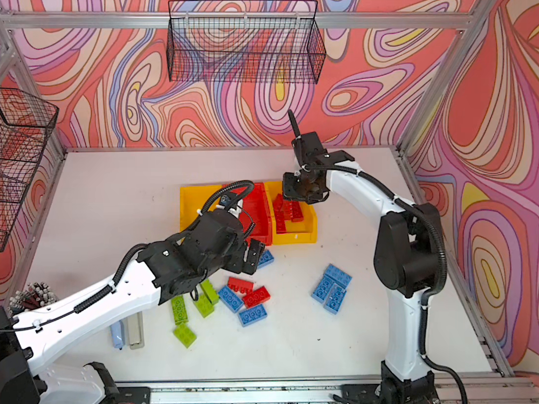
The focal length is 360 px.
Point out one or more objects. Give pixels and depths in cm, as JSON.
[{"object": "green lego brick", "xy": [187, 337], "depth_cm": 83.2}, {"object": "blue lego brick", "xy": [334, 301], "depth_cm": 88.3}, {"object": "blue lego brick", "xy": [334, 275], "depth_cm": 92.6}, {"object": "blue lego brick", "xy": [323, 288], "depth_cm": 90.0}]
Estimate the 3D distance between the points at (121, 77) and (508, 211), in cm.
106.1
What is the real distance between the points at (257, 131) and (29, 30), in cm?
73.9
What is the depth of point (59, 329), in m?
0.432
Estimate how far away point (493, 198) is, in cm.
87.4
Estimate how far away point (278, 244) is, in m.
0.987
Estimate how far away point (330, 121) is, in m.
1.208
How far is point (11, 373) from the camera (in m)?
0.385
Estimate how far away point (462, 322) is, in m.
0.879
